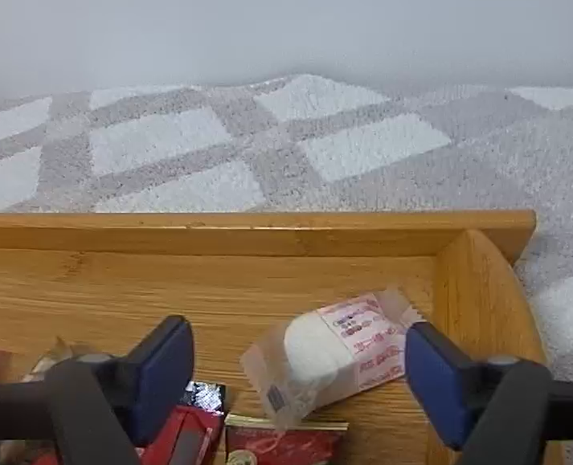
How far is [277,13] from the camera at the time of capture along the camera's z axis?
0.457 meters

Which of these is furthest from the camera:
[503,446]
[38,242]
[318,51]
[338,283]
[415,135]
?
[318,51]

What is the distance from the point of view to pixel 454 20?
1.386 ft

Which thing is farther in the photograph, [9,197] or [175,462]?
[9,197]

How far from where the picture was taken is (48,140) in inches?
17.16

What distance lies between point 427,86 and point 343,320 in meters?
0.311

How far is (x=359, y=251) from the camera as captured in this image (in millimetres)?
254

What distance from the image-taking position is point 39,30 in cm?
52.2

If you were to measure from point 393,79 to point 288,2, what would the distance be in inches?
4.14

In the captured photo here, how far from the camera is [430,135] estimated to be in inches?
14.29

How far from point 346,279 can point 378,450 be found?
3.21 inches

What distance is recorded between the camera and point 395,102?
16.27 inches

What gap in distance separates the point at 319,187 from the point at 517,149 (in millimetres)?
121

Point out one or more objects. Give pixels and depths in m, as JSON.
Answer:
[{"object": "red packets", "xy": [280, 457], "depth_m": 0.175}]

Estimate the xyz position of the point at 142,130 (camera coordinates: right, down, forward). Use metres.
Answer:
(-0.105, -0.074, 0.425)

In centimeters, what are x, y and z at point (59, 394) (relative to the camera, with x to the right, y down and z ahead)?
(-3.4, 2.5, 8.5)

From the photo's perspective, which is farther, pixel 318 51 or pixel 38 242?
pixel 318 51

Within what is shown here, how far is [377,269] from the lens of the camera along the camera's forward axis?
24.9cm
